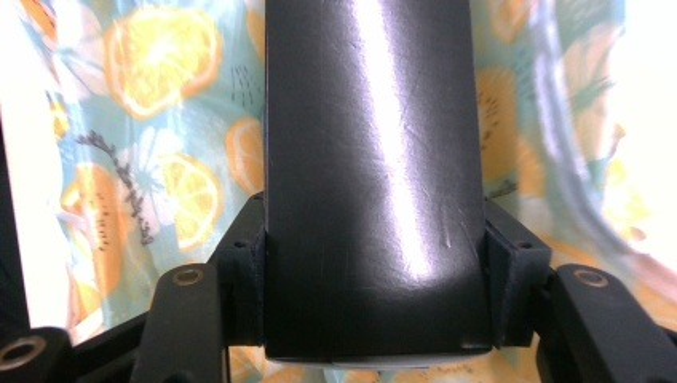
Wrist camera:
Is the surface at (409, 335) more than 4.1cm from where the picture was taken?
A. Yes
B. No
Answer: A
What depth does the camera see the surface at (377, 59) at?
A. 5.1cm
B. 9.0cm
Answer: B
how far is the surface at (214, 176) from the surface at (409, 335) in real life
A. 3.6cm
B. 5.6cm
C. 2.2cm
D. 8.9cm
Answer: D
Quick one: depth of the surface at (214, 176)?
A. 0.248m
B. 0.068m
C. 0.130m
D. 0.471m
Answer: C
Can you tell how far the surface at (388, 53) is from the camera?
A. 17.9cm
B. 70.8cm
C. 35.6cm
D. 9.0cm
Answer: D
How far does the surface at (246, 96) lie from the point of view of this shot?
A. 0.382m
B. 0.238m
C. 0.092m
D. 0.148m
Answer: D
